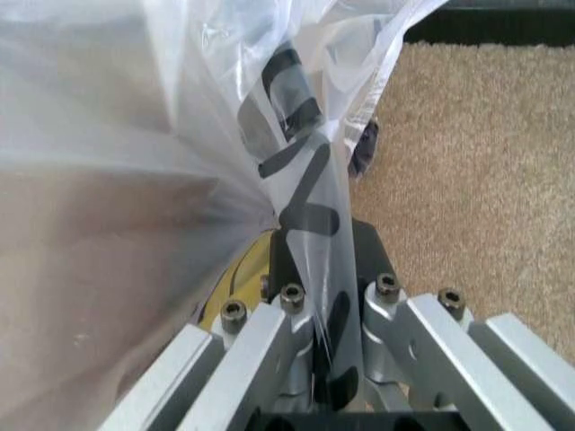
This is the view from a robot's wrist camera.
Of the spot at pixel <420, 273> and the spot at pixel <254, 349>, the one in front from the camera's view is the spot at pixel <254, 349>.
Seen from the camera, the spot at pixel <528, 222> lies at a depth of 30.7 centimeters.
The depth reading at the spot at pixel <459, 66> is 35.3 centimeters.
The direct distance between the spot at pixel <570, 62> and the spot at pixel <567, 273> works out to 18.6 centimeters.
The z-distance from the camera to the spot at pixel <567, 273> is 29.1 centimeters.
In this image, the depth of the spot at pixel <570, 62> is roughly 33.1 centimeters.
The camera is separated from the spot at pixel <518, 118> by 33.1 centimeters.
